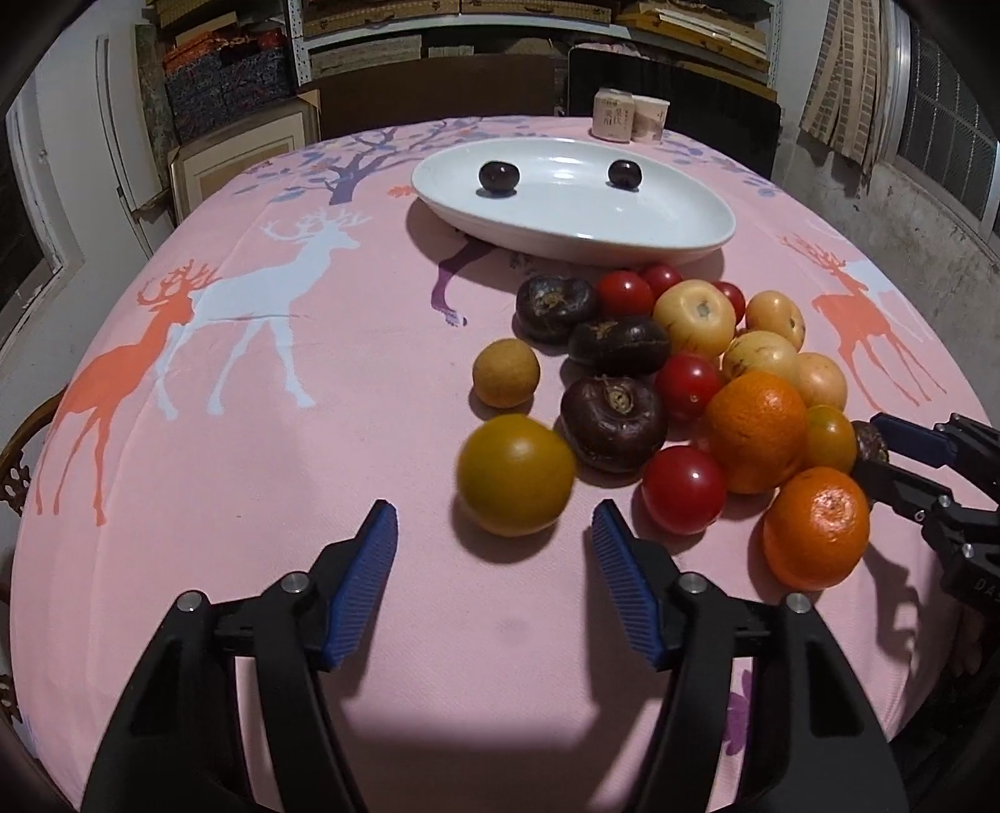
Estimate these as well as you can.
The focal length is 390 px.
The white oval plate at pixel (687, 226) stays where it is. Does the yellow-green fruit at pixel (515, 474) need to be moved left or right to reach it?
=> right
Assuming the yellow-green fruit at pixel (515, 474) stays put, should the white oval plate at pixel (687, 226) be carried down or up in the picture to reach it?
=> down
If someone dragged the yellow-green fruit at pixel (515, 474) to the white oval plate at pixel (687, 226), would that drag bring the object closer to the camera or farther from it?
=> farther
Is the yellow-green fruit at pixel (515, 474) narrow enough for the robot's fingers, which open to 0.57 inches?
=> no
